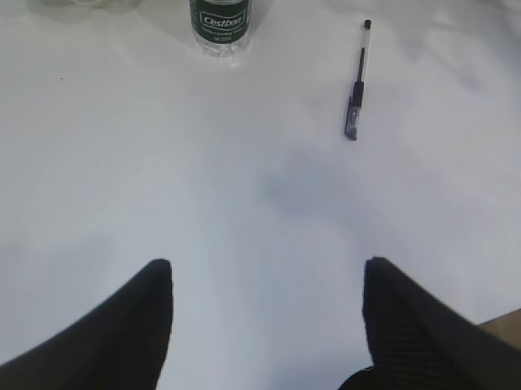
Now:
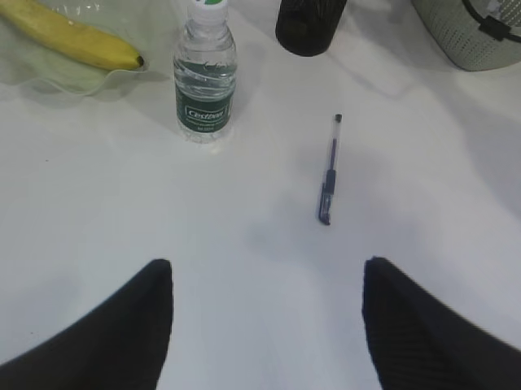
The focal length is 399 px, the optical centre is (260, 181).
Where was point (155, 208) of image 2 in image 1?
[174, 125]
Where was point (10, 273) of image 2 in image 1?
[37, 189]
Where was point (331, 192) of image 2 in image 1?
[358, 106]
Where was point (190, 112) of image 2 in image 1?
[206, 19]
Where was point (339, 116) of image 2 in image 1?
[368, 22]
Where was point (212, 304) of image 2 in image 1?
[235, 218]
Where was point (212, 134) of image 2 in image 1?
[229, 45]
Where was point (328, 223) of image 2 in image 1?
[354, 138]
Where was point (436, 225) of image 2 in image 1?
[470, 138]
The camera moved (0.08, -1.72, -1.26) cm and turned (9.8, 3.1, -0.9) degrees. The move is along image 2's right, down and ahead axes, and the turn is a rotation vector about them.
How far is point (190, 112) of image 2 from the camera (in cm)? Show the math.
In image 1: (206, 19)
Lens distortion: small
With the camera's turn undone = (206, 19) rotated by (-9.8, -3.1, 0.9) degrees = (189, 92)
Disparity in y = 92 - 112 = -20 px
Pixels from centre = 92 - 181 = -89 px
Depth = (focal length * move down - pixels from centre * move ahead) / disparity = (399 * (-1.72) - (-89) * (-1.26)) / (-20) = (-686.28 - 112.14) / (-20) = -798.42 / (-20) = 39.9 cm
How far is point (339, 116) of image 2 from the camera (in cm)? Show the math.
In image 1: (368, 22)
Lens distortion: small
With the camera's turn undone = (368, 22) rotated by (-9.8, -3.1, 0.9) degrees = (342, 100)
Disparity in y = 100 - 116 = -16 px
Pixels from centre = 100 - 181 = -81 px
Depth = (focal length * move down - pixels from centre * move ahead) / disparity = (399 * (-1.72) - (-81) * (-1.26)) / (-16) = (-686.28 - 102.06) / (-16) = -788.34 / (-16) = 49.3 cm
